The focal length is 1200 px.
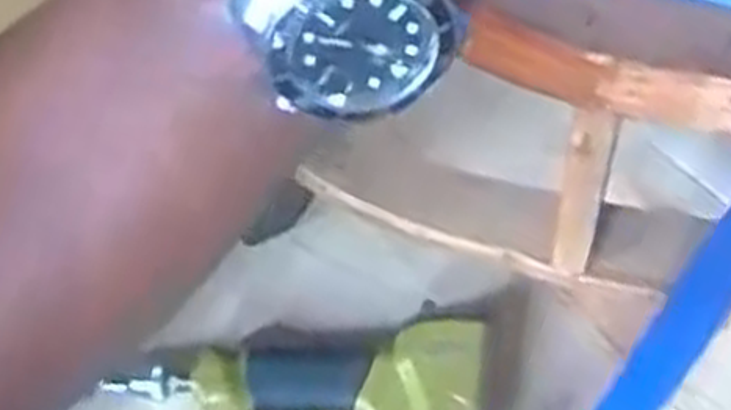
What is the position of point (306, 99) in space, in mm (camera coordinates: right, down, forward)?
(-12, -22, 248)

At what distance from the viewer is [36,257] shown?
0.878 ft

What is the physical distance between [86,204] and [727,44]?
0.25 meters

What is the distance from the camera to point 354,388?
69.4 centimetres

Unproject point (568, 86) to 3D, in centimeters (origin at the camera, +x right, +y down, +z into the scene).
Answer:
(7.5, -4.4, 43.8)

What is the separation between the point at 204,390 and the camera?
693mm

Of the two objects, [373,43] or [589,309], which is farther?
[589,309]

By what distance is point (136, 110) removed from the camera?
0.26 meters

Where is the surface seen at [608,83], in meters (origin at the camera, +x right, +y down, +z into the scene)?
(0.088, -0.044, 0.430)

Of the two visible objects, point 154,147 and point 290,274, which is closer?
point 154,147

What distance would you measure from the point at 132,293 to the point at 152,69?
0.06m

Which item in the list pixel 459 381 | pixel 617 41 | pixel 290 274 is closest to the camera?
pixel 617 41

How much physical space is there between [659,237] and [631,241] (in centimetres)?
1.4

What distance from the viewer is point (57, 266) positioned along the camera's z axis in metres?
0.27

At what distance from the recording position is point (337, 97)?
0.815 feet

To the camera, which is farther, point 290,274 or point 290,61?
point 290,274

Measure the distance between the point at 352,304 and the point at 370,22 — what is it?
1.654 ft

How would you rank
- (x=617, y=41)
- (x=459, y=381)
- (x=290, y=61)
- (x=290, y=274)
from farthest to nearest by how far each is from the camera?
1. (x=290, y=274)
2. (x=459, y=381)
3. (x=617, y=41)
4. (x=290, y=61)

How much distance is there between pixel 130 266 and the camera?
0.27 meters

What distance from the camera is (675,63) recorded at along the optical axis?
0.41m

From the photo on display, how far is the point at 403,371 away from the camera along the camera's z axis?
0.69m

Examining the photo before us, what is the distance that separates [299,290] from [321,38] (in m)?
0.51

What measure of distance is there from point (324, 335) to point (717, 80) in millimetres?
359
